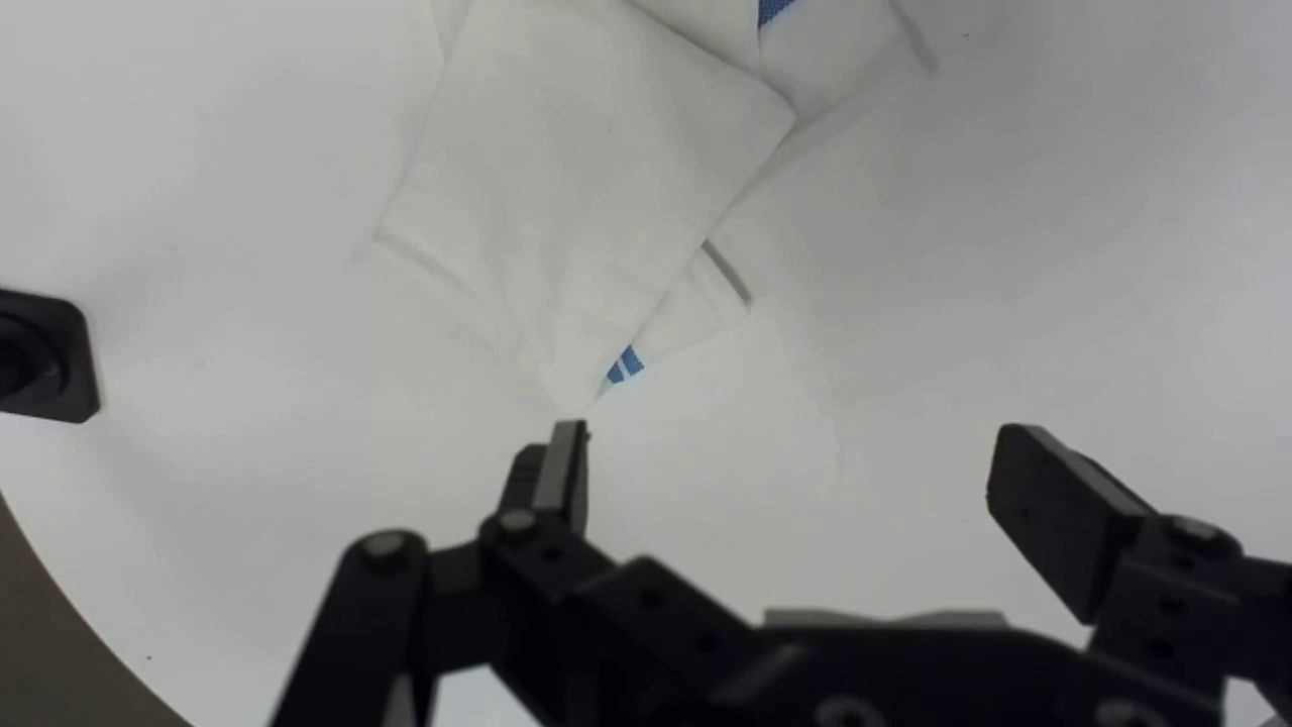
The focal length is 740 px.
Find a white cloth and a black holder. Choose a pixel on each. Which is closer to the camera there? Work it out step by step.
White cloth: pixel (599, 137), depth ~ 34.3 cm
Black holder: pixel (46, 359), depth ~ 42.2 cm
Depths: 34.3 < 42.2
Closer: white cloth
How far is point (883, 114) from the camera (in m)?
0.350
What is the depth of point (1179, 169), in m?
0.357
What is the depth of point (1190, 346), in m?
0.399
